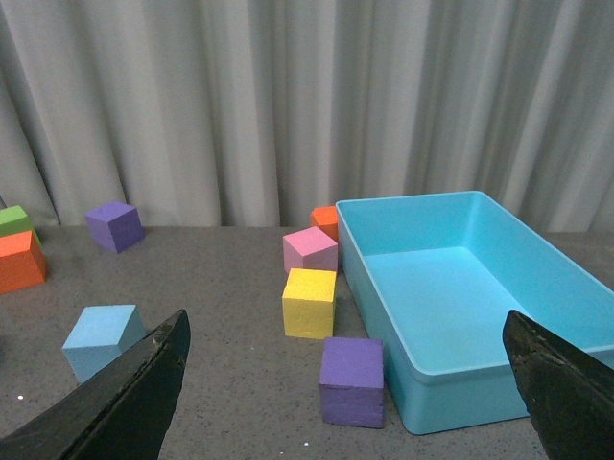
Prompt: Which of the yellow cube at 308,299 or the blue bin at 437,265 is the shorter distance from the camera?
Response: yellow cube

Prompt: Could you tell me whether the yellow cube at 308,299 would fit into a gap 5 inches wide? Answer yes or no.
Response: yes

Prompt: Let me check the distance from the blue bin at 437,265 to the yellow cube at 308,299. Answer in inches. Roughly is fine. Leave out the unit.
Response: 10

